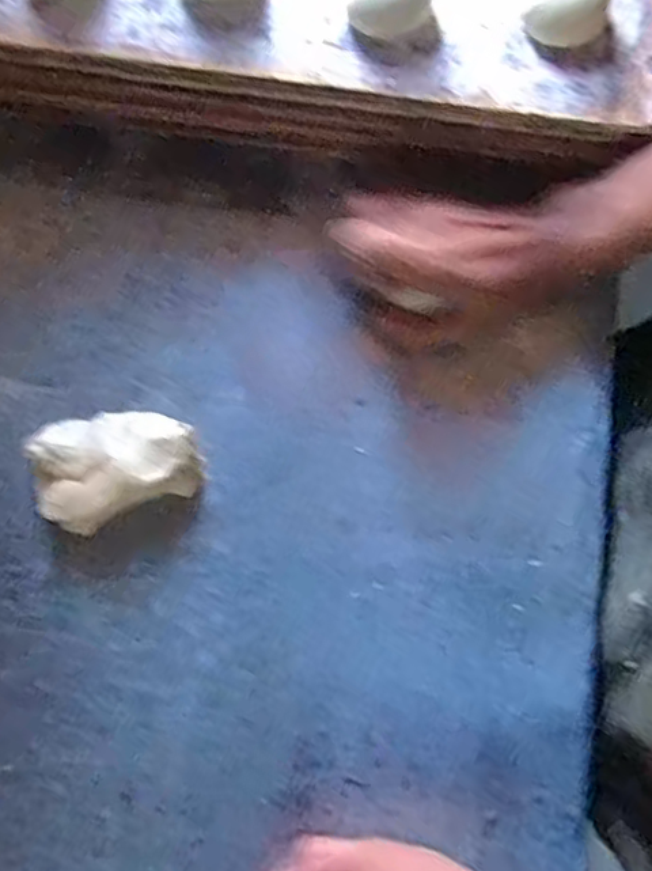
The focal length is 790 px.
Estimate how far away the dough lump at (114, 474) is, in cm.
42.9
